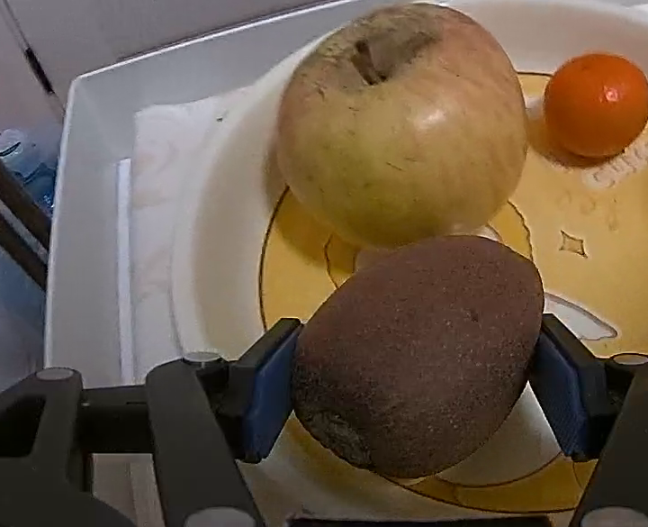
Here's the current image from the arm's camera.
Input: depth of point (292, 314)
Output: It's roughly 20.0 cm from the lens.
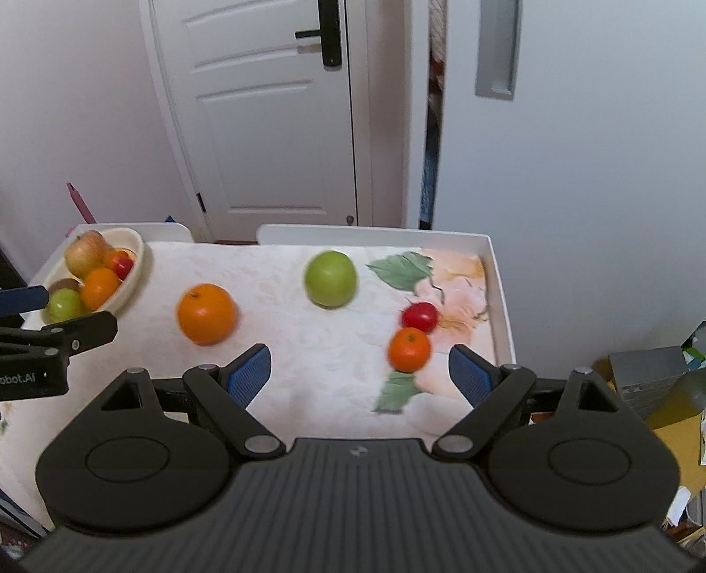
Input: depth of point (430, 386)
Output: It's roughly 26.3 cm from the lens.
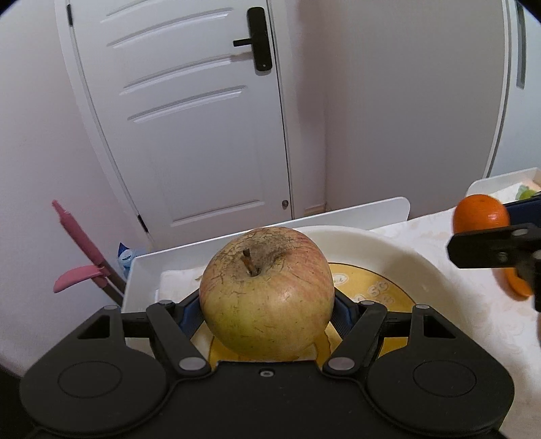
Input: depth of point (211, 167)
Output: It's roughly 106.2 cm from the lens.
